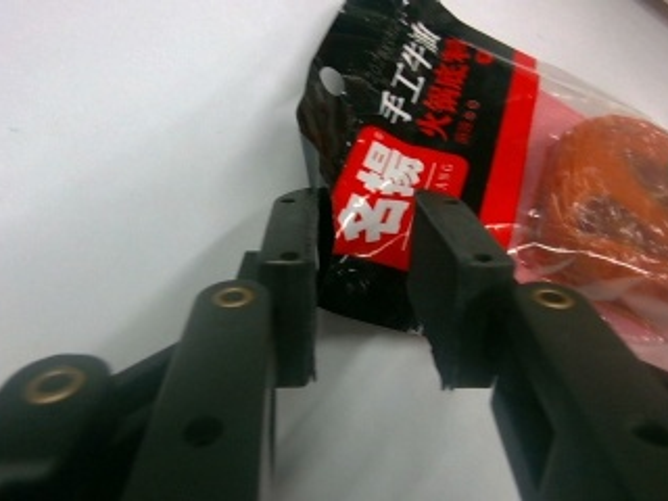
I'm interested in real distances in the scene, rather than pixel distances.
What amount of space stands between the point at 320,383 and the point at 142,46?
0.111 m

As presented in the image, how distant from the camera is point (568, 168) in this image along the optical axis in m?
0.121

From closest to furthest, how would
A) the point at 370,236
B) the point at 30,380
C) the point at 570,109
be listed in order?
1. the point at 30,380
2. the point at 370,236
3. the point at 570,109

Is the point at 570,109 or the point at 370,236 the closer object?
the point at 370,236

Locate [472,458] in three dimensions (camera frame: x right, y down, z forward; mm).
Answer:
(32, 49, 105)

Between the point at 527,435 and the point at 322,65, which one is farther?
the point at 322,65

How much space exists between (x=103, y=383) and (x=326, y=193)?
0.062 meters

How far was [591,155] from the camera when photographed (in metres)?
0.123

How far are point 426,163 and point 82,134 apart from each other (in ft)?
0.303

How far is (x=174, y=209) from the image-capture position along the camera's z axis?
11.7cm

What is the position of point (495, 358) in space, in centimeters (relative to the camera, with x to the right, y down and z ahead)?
(2.8, 1.8, 7.7)

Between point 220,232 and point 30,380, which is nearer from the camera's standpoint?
point 30,380

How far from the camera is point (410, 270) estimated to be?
0.102m

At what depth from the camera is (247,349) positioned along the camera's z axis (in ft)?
0.207

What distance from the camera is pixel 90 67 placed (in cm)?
12.9

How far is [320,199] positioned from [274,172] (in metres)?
0.029

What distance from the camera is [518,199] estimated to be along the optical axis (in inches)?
4.56

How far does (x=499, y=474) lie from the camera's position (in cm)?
10.5

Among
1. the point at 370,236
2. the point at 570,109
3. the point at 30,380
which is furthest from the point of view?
the point at 570,109

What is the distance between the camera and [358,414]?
10.5cm

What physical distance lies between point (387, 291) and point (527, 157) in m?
0.054

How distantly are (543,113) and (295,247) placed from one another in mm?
91

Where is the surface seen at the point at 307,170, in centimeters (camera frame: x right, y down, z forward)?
(-0.7, -2.3, 12.8)
